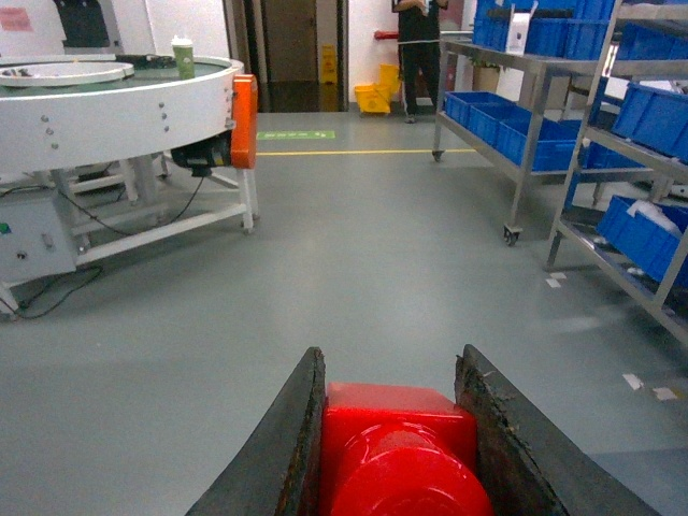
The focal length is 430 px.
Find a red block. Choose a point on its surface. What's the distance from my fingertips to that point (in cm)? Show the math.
Where the fingertips would meet: pixel (388, 366), depth ≈ 10.1 cm
Red block: pixel (398, 456), depth ≈ 7.1 cm
Forward = object depth - fingertip depth = 7.1 - 10.1 = -3.0 cm
Right of the fingertips ≈ -0.1 cm
Down from the fingertips ≈ 0.8 cm
Straight-line distance = √(forward² + right² + down²) = √((-3.0)² + (-0.1)² + 0.8²) = 3.1 cm
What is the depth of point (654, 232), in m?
1.575
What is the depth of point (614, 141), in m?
1.597
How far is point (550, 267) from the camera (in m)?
2.092
